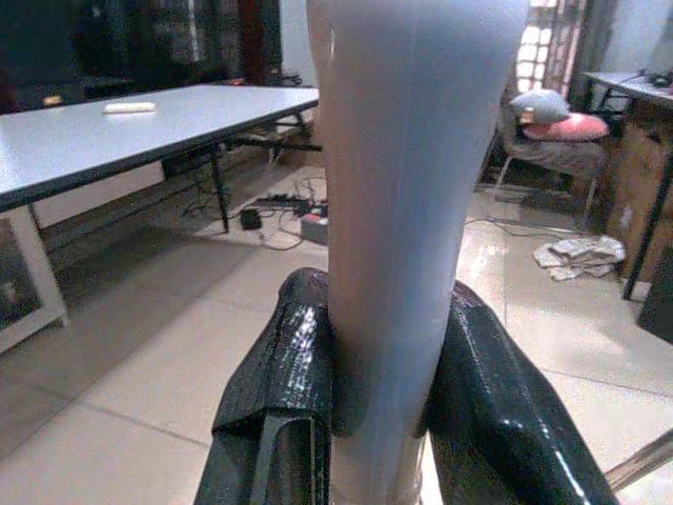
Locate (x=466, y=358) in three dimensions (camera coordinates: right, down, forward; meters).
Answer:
(0.020, 0.016, 0.068)

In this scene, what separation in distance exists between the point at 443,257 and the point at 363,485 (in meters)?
0.052

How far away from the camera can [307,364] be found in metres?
0.061

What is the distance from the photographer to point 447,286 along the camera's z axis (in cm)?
6.4

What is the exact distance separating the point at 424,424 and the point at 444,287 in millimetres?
30

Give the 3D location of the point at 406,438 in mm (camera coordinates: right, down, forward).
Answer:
(12, 33, 78)

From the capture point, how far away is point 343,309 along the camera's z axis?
0.066 m

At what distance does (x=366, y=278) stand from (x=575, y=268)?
5.563 feet

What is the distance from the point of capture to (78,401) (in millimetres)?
1033

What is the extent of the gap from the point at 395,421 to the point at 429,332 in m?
0.019

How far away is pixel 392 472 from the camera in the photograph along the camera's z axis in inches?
3.25

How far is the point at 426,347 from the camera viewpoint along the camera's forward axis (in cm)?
6.7

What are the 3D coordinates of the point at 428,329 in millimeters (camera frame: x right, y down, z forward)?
(14, 11, 65)

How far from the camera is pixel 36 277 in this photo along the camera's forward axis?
4.094 ft

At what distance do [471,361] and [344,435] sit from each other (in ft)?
0.090

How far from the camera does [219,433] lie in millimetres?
61

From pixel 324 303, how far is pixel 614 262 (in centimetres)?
170.0

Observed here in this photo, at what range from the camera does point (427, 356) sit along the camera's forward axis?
0.068 m
